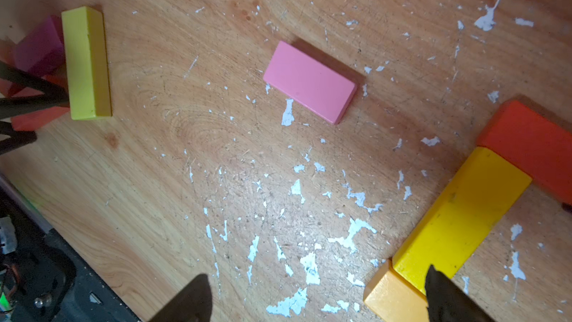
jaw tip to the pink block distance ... 11.5 centimetres
